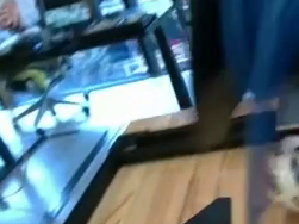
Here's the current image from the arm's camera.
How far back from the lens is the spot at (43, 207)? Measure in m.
That's 2.325 m.
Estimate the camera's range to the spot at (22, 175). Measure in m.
Close to 2.817 m.
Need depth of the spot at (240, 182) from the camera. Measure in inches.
The spot at (240, 182) sits about 20.4 in away.
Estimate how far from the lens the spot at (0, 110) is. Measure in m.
Its depth is about 3.421 m.
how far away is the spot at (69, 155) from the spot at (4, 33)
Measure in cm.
About 85.0 cm, straight-line.
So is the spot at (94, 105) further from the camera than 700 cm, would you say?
No.
